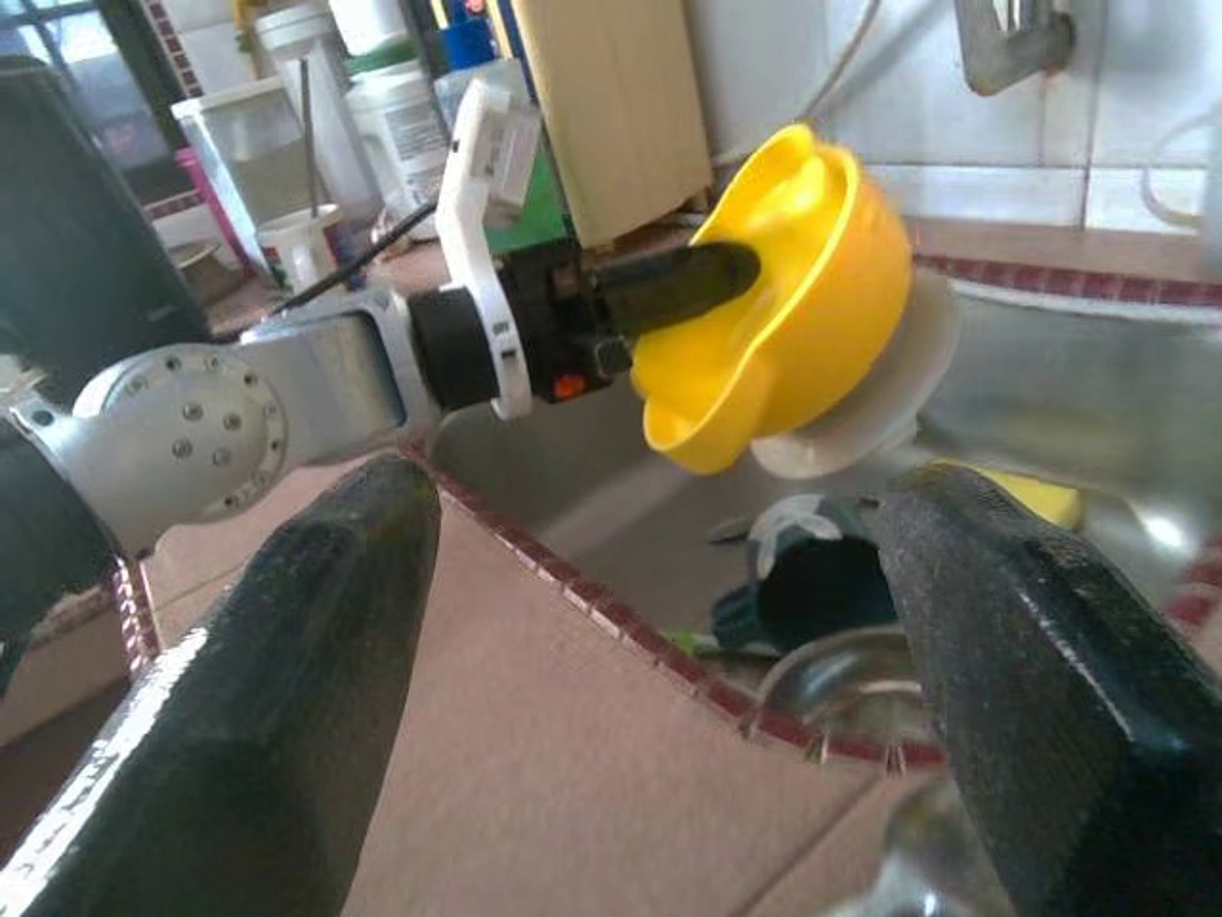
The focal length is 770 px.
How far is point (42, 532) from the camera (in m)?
0.21
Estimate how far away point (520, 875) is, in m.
0.21
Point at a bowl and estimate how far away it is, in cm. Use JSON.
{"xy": [795, 306], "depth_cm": 22.0}
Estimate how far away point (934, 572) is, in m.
0.09
